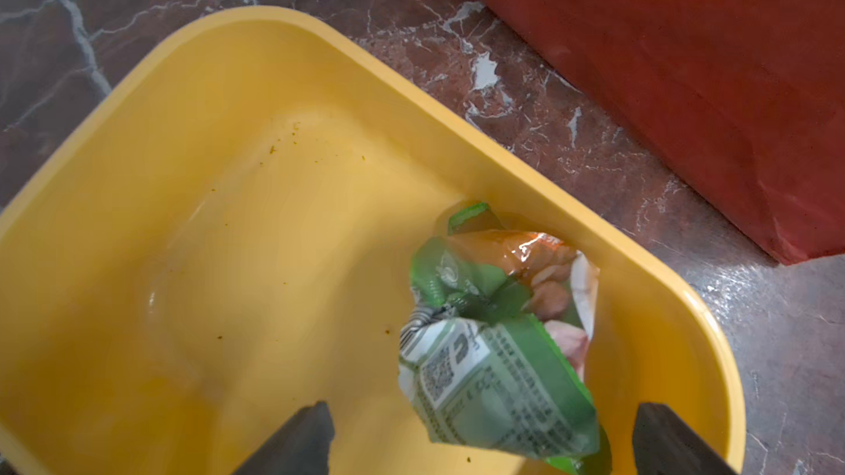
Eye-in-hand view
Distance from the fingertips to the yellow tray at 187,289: 6.5 in.
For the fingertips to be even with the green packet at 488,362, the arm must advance 0.6 in.
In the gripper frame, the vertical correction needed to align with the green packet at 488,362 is 0.2 in up.
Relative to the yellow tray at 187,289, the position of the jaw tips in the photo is lower.
